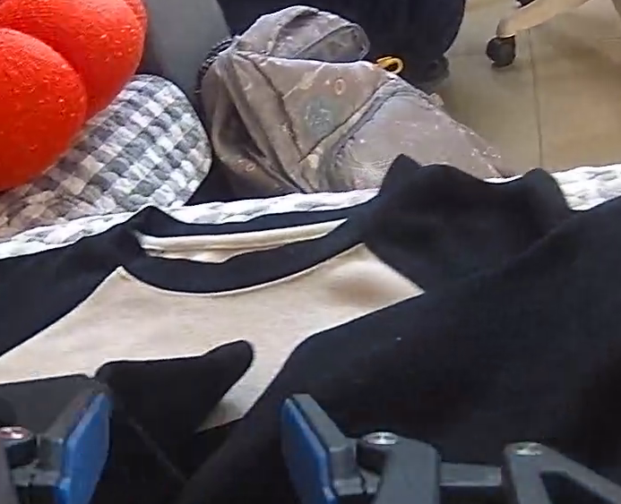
The distance from the camera to the surface at x=617, y=235 is 22.7 centimetres.
Of the surface at x=298, y=15 and the surface at x=245, y=218, the one with the larger depth is the surface at x=298, y=15.
The z-distance from the camera to the surface at x=518, y=155 is 103.4 centimetres.
From the lens, the surface at x=477, y=91 is about 123.1 centimetres away.
